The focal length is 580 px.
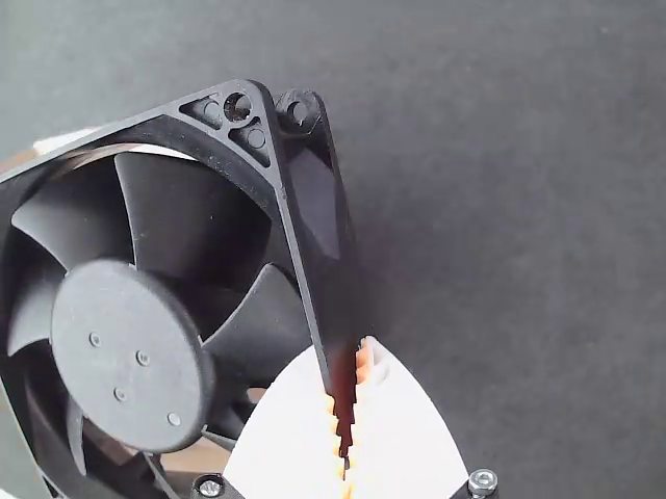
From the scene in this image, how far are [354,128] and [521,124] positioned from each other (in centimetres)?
12.3

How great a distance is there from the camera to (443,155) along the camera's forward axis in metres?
0.391

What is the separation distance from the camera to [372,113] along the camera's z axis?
1.344ft

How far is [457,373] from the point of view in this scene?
0.378 m

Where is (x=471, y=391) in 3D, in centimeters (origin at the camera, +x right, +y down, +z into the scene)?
(8.9, 8.8, 37.4)

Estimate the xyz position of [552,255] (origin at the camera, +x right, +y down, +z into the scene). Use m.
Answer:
(0.141, -0.005, 0.362)

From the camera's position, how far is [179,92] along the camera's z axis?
0.467 m

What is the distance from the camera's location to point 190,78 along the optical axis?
46.4cm

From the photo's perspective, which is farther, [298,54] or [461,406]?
[298,54]

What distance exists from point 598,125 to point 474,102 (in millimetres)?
94

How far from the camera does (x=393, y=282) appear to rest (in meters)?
0.396

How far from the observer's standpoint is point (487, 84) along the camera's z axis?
384mm

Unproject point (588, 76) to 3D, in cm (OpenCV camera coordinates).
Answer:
(17.9, -13.5, 35.9)

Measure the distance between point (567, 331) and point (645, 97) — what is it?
0.181 m

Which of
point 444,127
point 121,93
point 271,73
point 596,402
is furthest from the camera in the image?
point 121,93

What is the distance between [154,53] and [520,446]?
0.458 metres

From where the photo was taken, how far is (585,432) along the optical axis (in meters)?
0.345

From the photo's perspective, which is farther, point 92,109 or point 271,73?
point 92,109

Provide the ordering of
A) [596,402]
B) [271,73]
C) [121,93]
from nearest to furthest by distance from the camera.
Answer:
1. [596,402]
2. [271,73]
3. [121,93]

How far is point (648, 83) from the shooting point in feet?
1.127

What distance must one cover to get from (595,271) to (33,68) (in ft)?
2.023

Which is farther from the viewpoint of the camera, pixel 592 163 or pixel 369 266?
pixel 369 266

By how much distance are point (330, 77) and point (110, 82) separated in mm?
233
